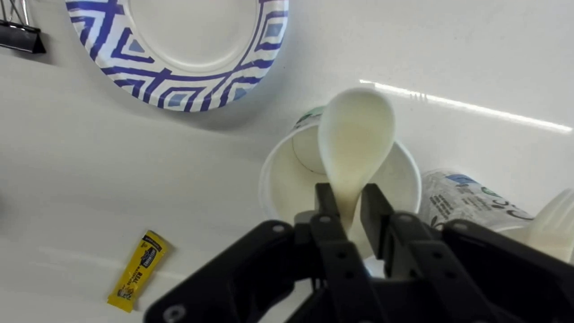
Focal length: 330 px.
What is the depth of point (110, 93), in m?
0.278
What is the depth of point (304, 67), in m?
0.262
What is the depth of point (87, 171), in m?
0.307
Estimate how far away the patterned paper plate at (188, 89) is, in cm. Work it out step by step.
Physical size ≈ 13.1 cm
Edge pixels: (89, 56), (276, 56)
Size in the image = 276 - 89 = 187 px
Depth = focal length × physical size / size in the image = 330 × 13.1 / 187 = 23.1 cm
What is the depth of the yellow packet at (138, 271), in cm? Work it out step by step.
Physical size ≈ 2.6 cm
Edge pixels: (127, 265), (149, 278)
Size in the image = √((149 - 127)² + (278 - 265)²) = 26 px
Depth = focal length × physical size / size in the image = 330 × 2.6 / 26 = 33.0 cm
